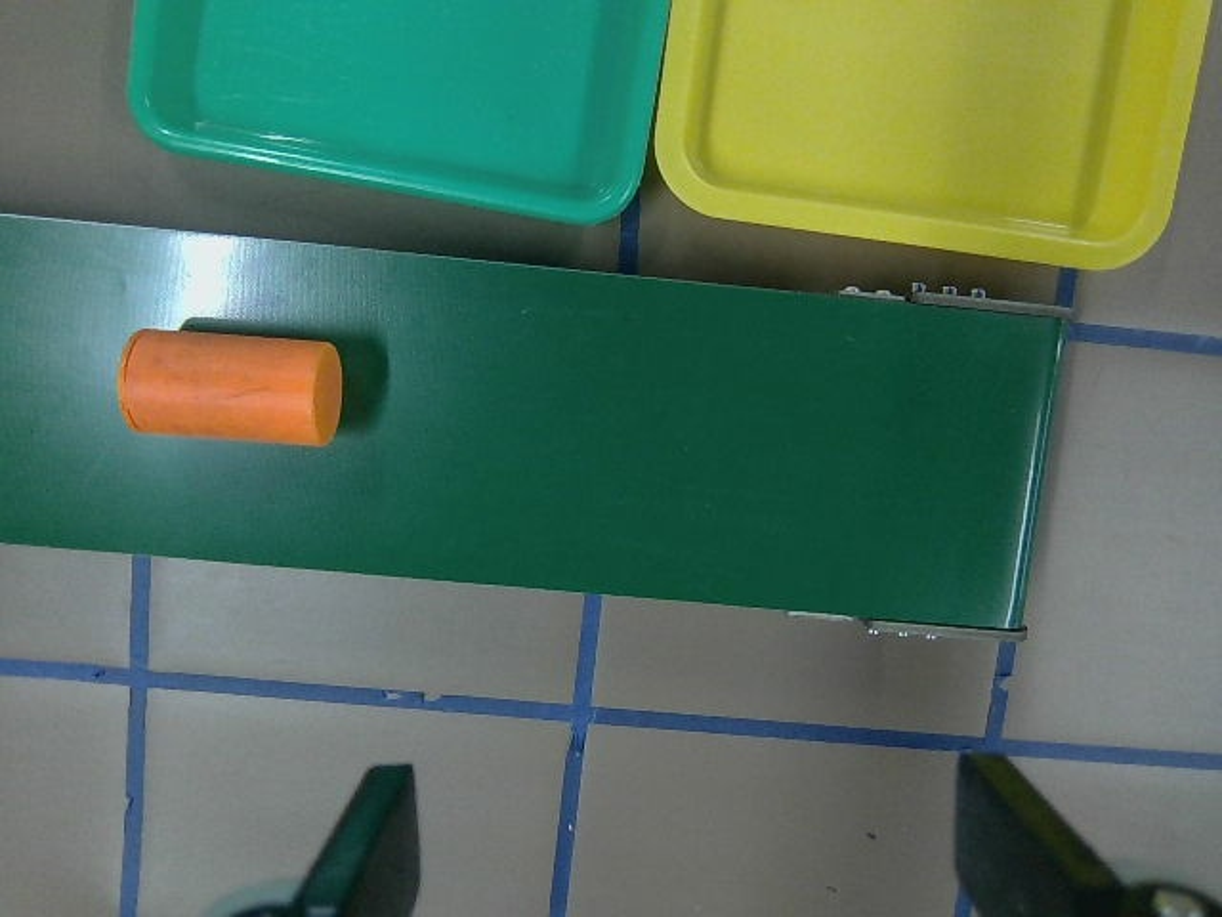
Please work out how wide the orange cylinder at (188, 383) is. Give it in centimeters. 4.5 cm
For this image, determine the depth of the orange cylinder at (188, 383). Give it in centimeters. 37.7 cm
